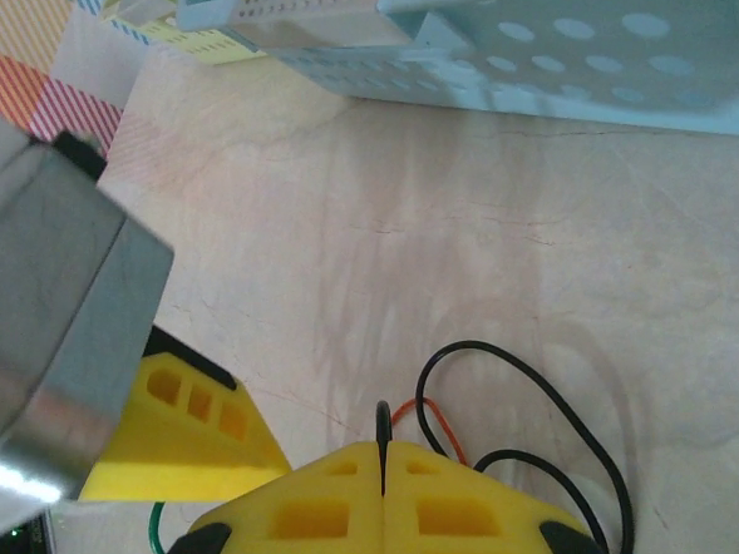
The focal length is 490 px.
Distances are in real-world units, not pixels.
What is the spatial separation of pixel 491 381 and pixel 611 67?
0.307 feet

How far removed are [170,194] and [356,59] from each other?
0.905 feet

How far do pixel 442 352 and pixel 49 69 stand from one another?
633 millimetres

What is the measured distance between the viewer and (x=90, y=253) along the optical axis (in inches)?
2.41

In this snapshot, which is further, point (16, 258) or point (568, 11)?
point (568, 11)

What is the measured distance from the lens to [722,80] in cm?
9.8

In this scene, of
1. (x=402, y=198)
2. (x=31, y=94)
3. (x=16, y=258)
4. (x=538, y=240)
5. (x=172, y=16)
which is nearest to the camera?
(x=16, y=258)

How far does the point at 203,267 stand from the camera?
1.061 ft

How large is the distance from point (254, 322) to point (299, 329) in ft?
0.134

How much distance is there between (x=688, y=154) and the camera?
0.130m

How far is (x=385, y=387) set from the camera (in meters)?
0.186

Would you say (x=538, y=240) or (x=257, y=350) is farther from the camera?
(x=257, y=350)

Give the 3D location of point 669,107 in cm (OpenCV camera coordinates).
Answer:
(7.3, -4.1, 11.8)

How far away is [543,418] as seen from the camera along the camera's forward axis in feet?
0.458

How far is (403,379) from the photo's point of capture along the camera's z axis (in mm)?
180

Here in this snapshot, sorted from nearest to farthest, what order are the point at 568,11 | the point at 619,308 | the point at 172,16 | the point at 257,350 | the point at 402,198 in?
1. the point at 568,11
2. the point at 619,308
3. the point at 402,198
4. the point at 257,350
5. the point at 172,16

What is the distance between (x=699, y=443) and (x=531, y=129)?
4.21 inches

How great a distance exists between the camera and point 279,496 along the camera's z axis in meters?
0.071

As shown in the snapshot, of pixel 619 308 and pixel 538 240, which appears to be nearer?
pixel 619 308

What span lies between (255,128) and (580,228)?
0.773 ft

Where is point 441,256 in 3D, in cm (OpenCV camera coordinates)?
(2.6, -0.8, 18.2)

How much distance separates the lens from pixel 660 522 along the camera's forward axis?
0.373 ft

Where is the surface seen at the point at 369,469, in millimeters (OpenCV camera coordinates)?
(0, 31, 78)
